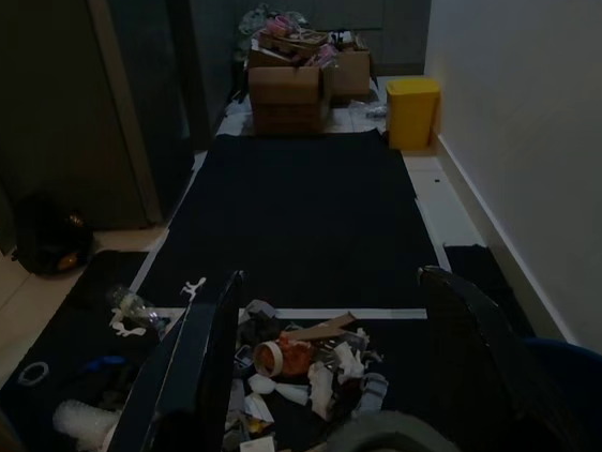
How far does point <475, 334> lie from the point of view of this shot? 8.4 centimeters
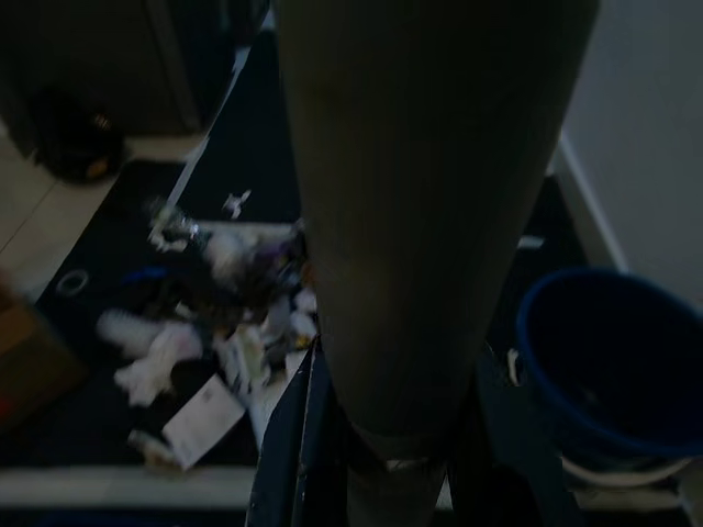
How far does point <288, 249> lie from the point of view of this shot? 110.2 centimeters
